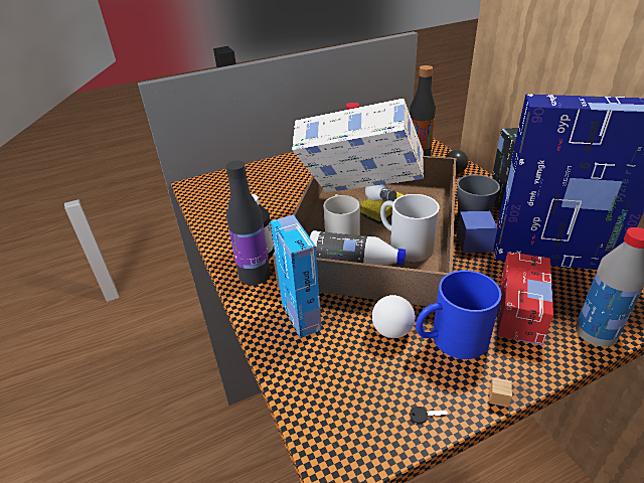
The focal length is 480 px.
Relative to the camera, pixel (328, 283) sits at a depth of 32.8 inches.
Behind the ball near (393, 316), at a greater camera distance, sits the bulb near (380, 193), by 10.5 inches.
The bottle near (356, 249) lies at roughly 33.6 inches from the camera.
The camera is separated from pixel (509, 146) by 37.2 inches.
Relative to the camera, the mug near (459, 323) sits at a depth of 26.8 inches.
